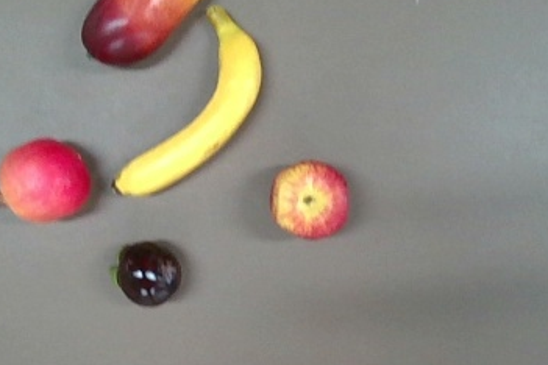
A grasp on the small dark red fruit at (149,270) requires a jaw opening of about 60 millimetres.
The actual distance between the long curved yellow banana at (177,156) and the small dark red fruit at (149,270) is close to 105 millimetres.
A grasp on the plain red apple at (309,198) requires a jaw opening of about 66 millimetres.
